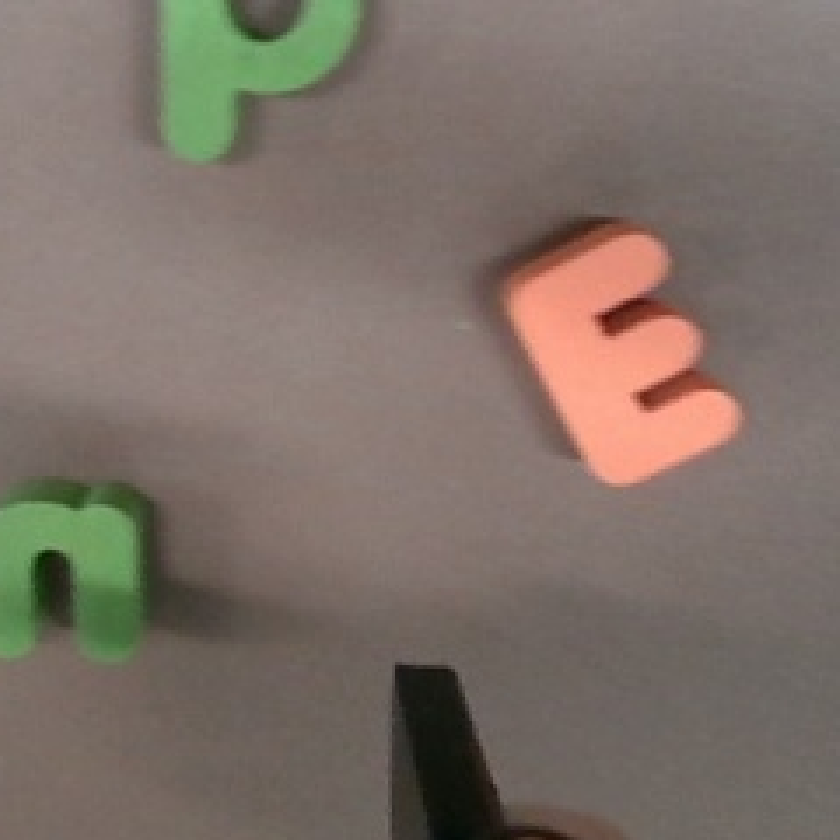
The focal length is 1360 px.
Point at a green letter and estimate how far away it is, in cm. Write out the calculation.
Pixel: (218, 61)
Endpoints: (164, 29), (360, 25)
Apparent span = sqrt((360 - 164)^2 + (29 - 25)^2) = 196 px
Real span: about 2.4 cm
Depth = focal length * real span / apparent span = 1360 * 2.4 / 196 = 16.7 cm
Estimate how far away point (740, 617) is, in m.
0.19
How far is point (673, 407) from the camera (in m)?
0.18
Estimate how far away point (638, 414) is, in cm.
17.6
